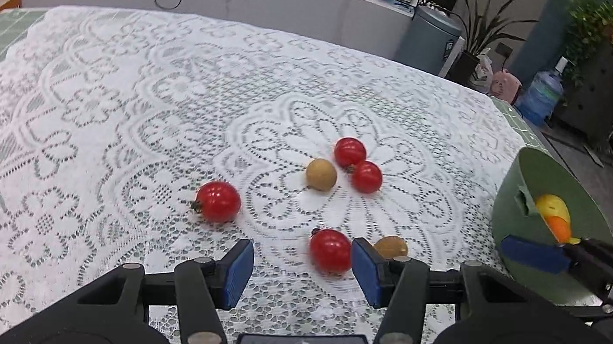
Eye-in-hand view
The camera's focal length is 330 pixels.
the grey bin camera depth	138 centimetres
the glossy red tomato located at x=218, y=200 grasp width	3 centimetres
